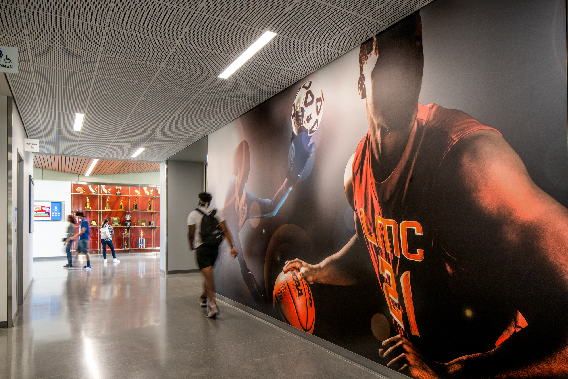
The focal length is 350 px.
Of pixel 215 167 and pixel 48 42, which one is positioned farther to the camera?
pixel 215 167

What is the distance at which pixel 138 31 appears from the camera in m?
3.26

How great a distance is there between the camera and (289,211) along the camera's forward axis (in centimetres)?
454

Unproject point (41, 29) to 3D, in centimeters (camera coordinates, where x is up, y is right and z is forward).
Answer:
(144, -219, 319)

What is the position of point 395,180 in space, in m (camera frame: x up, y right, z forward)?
(0.08, 0.97, 3.07)

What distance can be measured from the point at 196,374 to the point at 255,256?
7.62 feet

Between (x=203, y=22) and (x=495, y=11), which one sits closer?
(x=495, y=11)

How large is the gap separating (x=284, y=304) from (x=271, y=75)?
2.87 m

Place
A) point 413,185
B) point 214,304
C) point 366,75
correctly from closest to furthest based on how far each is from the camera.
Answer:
point 413,185 < point 366,75 < point 214,304

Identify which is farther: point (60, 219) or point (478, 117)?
point (60, 219)

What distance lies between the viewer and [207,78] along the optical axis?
4383mm

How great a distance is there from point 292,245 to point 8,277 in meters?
3.76

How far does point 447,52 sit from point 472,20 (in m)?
0.25

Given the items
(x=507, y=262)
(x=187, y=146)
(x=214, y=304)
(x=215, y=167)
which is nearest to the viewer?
(x=507, y=262)

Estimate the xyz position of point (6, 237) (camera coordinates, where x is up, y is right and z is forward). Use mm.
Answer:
(-628, -3656, 4652)

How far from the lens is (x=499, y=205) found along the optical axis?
232cm

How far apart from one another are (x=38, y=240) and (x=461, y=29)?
15648mm

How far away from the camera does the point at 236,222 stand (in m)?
5.91

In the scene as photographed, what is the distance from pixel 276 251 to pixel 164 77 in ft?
8.63

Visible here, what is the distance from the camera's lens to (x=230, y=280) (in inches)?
239

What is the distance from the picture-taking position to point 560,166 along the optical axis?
2039mm

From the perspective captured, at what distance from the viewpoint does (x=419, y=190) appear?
2.85 metres

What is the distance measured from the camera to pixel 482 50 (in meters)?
2.47
